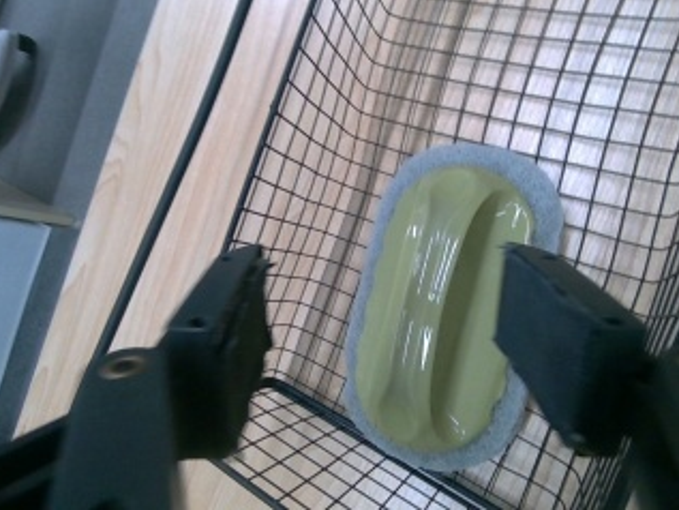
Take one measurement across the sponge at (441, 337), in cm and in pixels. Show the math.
Physical size ≈ 13.6 cm
Opposite edges: (415, 466), (482, 145)
Size in the image = √((482 - 415)² + (466 - 145)²) = 328 px
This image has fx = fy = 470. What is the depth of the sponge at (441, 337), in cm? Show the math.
Depth = focal length × physical size / size in the image = 470 × 13.6 / 328 = 19.5 cm
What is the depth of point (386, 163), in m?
0.239
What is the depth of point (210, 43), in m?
0.308
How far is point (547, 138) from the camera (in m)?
0.205
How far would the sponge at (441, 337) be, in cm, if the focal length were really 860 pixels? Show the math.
Depth = focal length × physical size / size in the image = 860 × 13.6 / 328 = 35.7 cm
